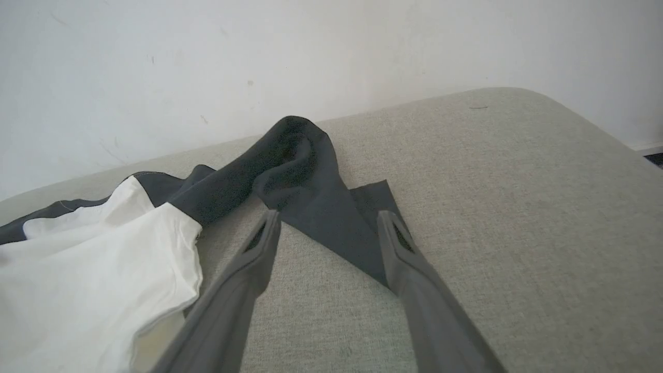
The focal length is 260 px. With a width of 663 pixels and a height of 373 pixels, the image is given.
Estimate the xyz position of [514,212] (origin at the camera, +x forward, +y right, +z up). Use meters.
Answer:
(0.187, 0.138, -0.020)

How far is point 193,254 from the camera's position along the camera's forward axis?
196 millimetres

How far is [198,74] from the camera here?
0.465m

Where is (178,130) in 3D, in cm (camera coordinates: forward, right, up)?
(54.7, -32.1, 11.7)

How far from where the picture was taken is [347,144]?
30.5 cm

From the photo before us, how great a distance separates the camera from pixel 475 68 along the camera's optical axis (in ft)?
1.491

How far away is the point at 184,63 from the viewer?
451 millimetres

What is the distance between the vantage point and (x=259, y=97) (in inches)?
19.49

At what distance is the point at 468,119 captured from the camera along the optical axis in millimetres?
300

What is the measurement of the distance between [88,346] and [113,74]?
0.494m

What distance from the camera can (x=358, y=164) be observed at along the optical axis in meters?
0.267

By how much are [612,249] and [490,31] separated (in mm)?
402

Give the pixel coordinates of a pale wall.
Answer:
(207, 52)

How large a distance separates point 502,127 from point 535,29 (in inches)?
11.12

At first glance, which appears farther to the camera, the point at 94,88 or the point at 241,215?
the point at 94,88

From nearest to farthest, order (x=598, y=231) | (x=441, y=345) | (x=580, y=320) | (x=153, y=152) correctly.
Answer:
(x=441, y=345) < (x=580, y=320) < (x=598, y=231) < (x=153, y=152)

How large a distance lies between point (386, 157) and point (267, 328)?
18.9 centimetres

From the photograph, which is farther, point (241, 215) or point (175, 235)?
point (241, 215)
